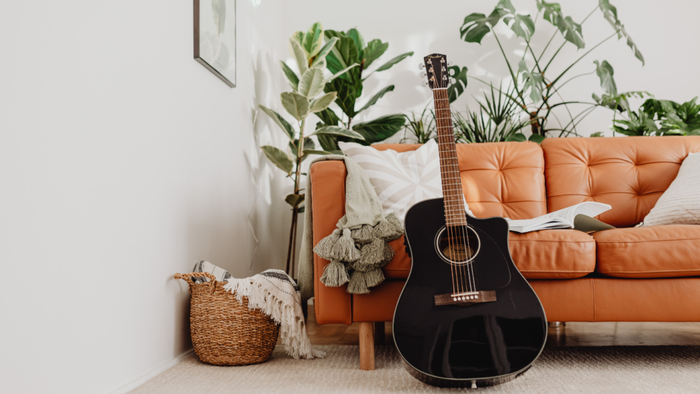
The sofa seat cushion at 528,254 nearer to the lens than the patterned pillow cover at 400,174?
Yes.
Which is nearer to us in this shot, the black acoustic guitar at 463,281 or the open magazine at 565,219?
black acoustic guitar
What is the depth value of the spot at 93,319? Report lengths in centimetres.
142.5
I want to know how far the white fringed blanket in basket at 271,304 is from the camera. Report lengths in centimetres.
182.5
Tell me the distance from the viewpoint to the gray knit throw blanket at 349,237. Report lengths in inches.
63.5
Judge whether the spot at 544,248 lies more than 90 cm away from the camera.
Yes.
